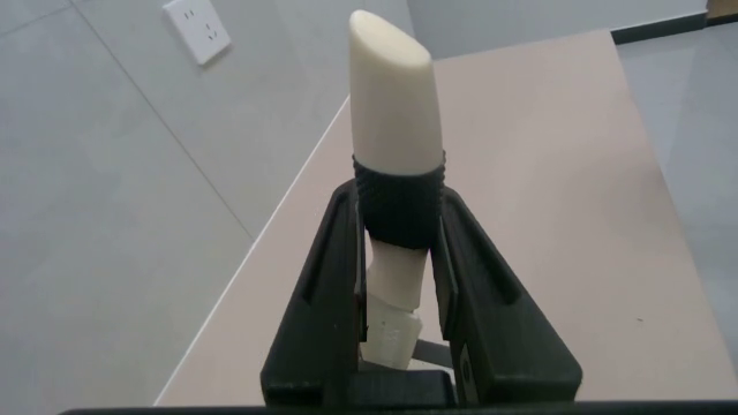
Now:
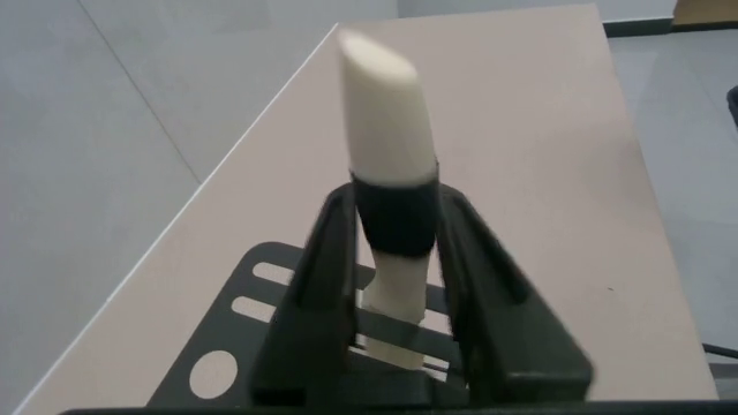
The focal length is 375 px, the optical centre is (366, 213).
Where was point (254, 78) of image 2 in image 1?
[292, 140]
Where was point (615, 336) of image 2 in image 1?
[642, 365]
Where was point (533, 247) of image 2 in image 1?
[558, 281]
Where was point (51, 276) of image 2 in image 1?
[141, 335]
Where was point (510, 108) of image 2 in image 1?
[529, 144]
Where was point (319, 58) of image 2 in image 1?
[348, 110]
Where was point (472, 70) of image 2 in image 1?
[490, 109]
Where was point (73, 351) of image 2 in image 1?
[160, 398]
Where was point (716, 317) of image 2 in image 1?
out of view
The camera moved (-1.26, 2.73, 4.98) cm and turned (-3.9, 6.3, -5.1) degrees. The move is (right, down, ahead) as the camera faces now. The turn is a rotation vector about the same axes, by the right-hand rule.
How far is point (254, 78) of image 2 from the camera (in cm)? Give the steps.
Match in image 1: (292, 140)
Lens distortion: small
With the camera's turn undone = (292, 140) rotated by (3.9, -6.3, 5.1) degrees = (255, 102)
Shift in y = 102 − 78 = 24 px
Pixels from centre = 102 − 213 = -111 px
Depth = (focal length × move down − pixels from centre × move ahead) ÷ shift = (375 × 2.73 − (-111) × 4.98) ÷ 24 = (1023.75 − (-552.78)) ÷ 24 = 1576.53 ÷ 24 = 65.7 cm
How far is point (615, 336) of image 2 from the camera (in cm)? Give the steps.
Match in image 1: (642, 365)
Lens distortion: small
With the camera's turn undone = (642, 365) rotated by (3.9, -6.3, 5.1) degrees = (565, 347)
Shift in x = 565 − 615 = -50 px
Pixels from centre = 565 − 366 = 199 px
Depth = (focal length × move right − pixels from centre × move ahead) ÷ shift = (375 × (-1.26) − 199 × 4.98) ÷ (-50) = (-472.5 − 991.02) ÷ (-50) = -1463.52 ÷ (-50) = 29.3 cm
